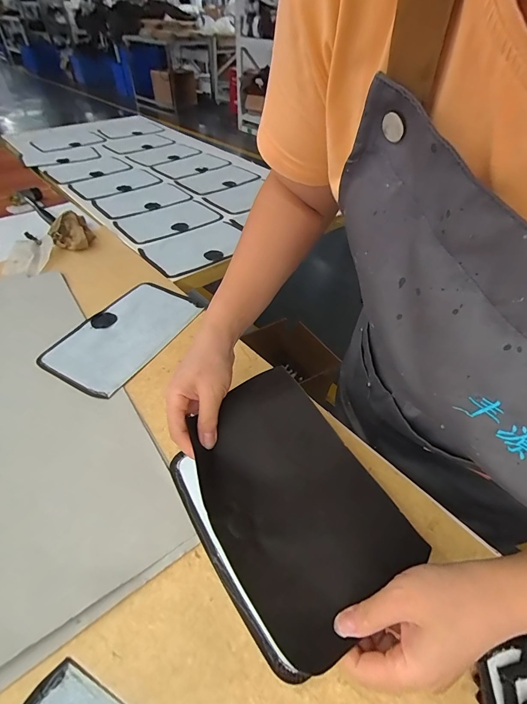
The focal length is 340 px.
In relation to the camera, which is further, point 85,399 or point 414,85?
point 85,399

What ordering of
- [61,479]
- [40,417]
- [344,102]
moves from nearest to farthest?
1. [344,102]
2. [61,479]
3. [40,417]

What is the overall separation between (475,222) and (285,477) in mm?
242

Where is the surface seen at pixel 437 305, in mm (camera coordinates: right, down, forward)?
(98, -26, 192)

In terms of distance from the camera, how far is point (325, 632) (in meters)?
0.24

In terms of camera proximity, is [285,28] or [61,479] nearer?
[285,28]

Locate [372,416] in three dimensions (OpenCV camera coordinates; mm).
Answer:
(154, 91, 479)

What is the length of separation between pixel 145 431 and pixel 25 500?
131 mm

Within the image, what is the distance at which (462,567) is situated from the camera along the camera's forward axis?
0.738ft

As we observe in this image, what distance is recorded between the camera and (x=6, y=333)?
0.53m

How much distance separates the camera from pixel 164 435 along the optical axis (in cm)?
40.5

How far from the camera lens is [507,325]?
0.16 m

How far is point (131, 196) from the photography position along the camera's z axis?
876mm

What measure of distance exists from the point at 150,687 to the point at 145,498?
145mm

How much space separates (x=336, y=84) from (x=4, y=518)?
18.01 inches

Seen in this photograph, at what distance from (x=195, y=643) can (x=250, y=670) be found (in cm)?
4.8

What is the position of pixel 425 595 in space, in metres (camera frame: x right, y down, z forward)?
(0.105, 0.157, 0.217)

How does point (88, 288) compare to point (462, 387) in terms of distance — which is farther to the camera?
point (88, 288)

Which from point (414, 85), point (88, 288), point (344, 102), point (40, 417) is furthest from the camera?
point (88, 288)

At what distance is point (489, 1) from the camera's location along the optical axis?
5.57 inches

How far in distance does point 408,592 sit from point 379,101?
29.5 centimetres

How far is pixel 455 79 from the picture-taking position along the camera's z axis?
0.16 metres

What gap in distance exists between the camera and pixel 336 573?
26.7 centimetres
